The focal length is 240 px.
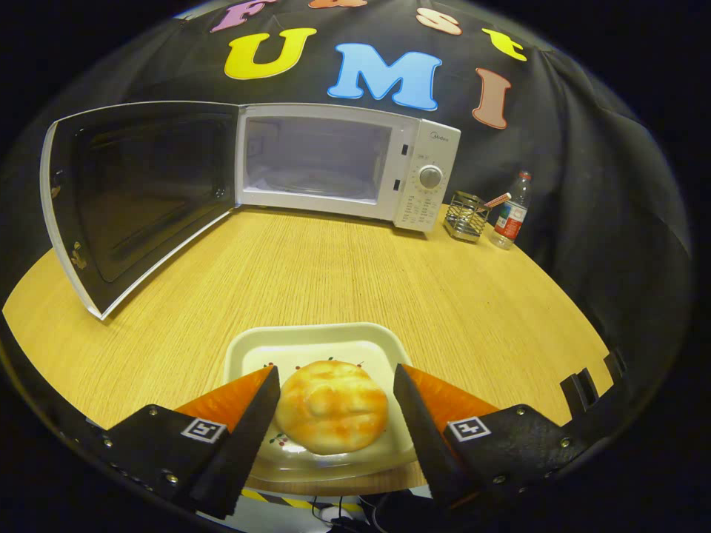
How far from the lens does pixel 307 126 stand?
0.335 meters

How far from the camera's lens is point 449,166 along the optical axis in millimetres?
358

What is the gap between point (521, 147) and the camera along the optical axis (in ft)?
1.946

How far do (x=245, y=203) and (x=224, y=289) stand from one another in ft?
0.776

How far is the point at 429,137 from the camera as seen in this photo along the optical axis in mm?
323

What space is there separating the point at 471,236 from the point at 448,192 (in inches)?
12.87

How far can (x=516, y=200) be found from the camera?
17.25 inches

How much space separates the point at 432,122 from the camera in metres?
0.306

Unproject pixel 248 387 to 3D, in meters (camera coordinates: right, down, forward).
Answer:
(-0.057, 0.075, 0.106)

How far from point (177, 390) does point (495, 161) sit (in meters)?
0.958

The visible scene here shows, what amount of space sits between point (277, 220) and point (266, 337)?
0.283 meters

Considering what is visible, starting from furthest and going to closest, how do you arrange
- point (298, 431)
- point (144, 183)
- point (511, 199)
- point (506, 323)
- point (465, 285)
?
point (511, 199), point (465, 285), point (506, 323), point (144, 183), point (298, 431)

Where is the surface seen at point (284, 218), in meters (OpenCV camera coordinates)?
(-0.127, -0.101, 0.420)

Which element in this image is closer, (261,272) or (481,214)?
(261,272)

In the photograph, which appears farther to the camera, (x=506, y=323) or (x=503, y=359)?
(x=506, y=323)

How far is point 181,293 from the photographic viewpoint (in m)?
0.222

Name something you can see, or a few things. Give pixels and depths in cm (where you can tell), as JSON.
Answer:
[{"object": "wire holder", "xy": [466, 216]}, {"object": "bun", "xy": [332, 406], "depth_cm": 11.5}, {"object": "bottle", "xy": [512, 213], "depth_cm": 45.6}, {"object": "plate", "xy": [310, 342], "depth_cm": 20.0}, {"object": "microwave", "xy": [347, 166]}]

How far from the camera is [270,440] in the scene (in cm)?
11.3
